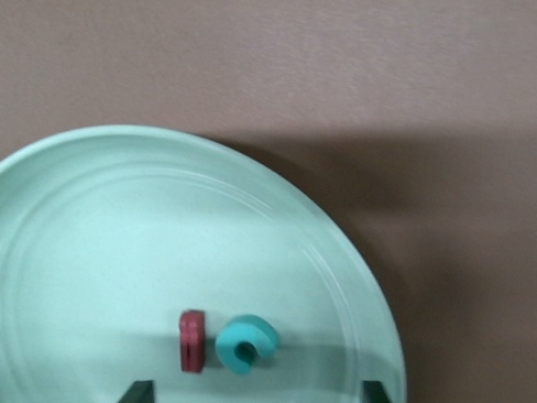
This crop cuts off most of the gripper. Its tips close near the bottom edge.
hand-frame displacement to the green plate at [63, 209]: Left 0.08 m, up 0.07 m and forward 0.01 m.
